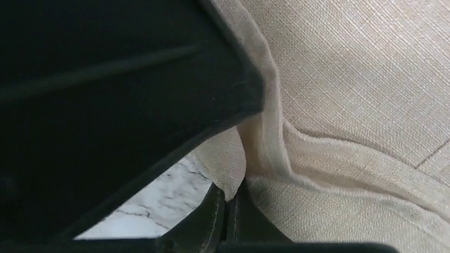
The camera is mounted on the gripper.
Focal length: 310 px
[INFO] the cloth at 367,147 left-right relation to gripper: right
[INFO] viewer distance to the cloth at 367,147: 13.2 centimeters
